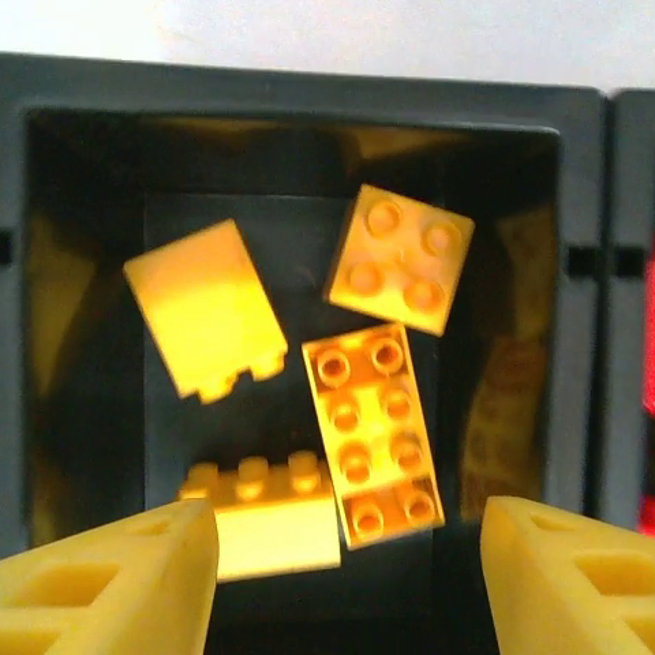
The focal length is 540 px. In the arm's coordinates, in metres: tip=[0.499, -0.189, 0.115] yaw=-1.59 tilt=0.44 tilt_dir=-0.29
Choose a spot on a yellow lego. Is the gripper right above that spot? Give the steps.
Yellow lego: pixel (198, 292)
Spot straight below the gripper: (321, 442)
Gap right in the image ≈ -0.033 m
Gap up in the image ≈ 0.043 m
Image right, in the arm's axes = (cos(yaw), sin(yaw)) = (cos(-1.59), sin(-1.59)) = (-0.019, -1.000)
Image up, in the arm's axes = (-sin(yaw), cos(yaw)) = (1.000, -0.019)
Move = gap right × image right + gap up × image up = -0.033 × (-0.019, -1.000) + 0.043 × (1.000, -0.019) = (0.044, 0.032) m
Goal = tip + move = (0.499, -0.189) + (0.044, 0.032) = (0.543, -0.157) m
Distance to move = √(0.044² + 0.032²) = 0.054 m
Lined up (within 0.02 m)? 0.054 ≥ 0.02, so no
